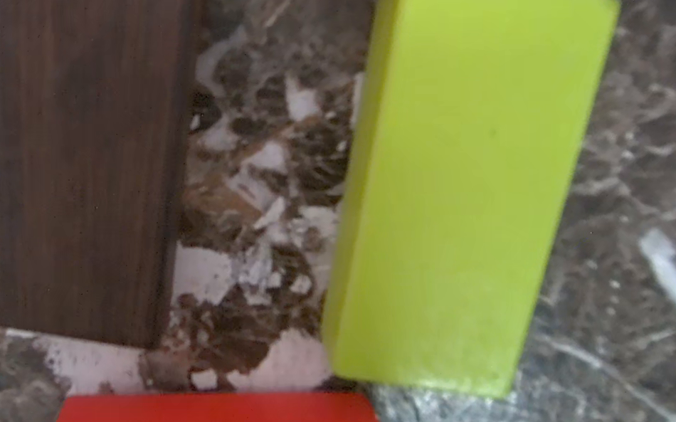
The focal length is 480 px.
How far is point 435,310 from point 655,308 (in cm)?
4.9

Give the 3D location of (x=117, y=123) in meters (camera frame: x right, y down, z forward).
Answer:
(-0.034, -0.013, 0.067)

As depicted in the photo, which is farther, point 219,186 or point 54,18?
point 219,186

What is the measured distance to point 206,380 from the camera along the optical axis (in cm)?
9.6

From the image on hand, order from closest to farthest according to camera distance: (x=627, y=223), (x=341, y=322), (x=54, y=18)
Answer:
(x=54, y=18), (x=341, y=322), (x=627, y=223)

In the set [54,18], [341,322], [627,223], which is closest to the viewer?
[54,18]

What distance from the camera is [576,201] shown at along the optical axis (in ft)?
0.329

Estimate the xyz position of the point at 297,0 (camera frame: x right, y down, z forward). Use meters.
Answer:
(-0.008, -0.034, 0.082)

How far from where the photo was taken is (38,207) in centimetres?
6.8

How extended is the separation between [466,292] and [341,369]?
2.3 centimetres

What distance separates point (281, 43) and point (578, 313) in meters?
0.074

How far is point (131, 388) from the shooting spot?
9.4cm

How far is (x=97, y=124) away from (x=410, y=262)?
0.053m

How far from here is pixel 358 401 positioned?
99 mm

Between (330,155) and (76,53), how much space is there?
46mm

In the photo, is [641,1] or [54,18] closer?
[54,18]

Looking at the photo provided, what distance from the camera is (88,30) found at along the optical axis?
63mm

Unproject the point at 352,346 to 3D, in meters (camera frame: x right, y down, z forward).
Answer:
(0.001, 0.021, 0.083)

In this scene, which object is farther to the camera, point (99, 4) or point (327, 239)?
point (327, 239)

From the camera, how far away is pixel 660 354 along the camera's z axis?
111 mm

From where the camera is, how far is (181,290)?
0.091 meters

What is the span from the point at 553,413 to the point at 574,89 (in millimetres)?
64

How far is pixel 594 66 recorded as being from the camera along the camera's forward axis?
79mm
